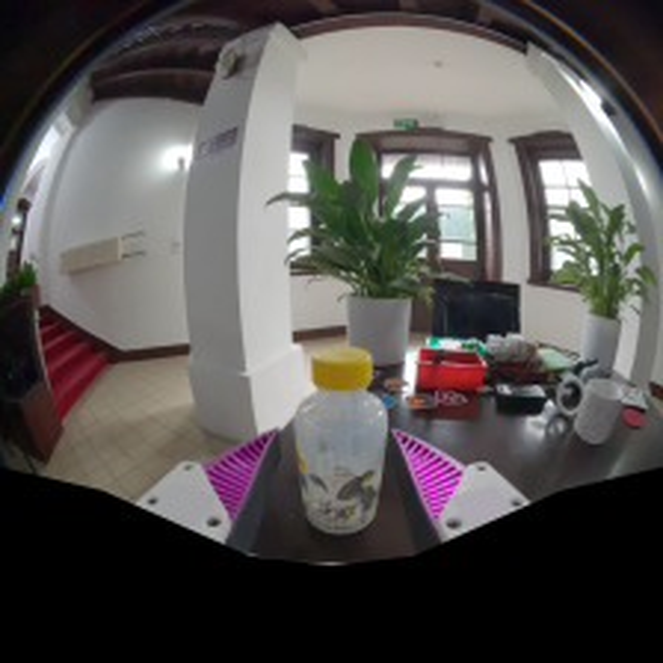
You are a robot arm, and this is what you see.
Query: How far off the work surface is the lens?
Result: around 221 mm
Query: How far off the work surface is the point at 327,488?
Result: around 71 mm
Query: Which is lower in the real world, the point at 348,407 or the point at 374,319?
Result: the point at 374,319
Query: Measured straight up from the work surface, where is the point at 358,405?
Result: around 135 mm
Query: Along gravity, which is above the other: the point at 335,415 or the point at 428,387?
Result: the point at 335,415
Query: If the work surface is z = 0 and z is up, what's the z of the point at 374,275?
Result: around 211 mm
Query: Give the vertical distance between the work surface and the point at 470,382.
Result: around 21 mm
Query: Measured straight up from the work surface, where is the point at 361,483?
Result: around 75 mm
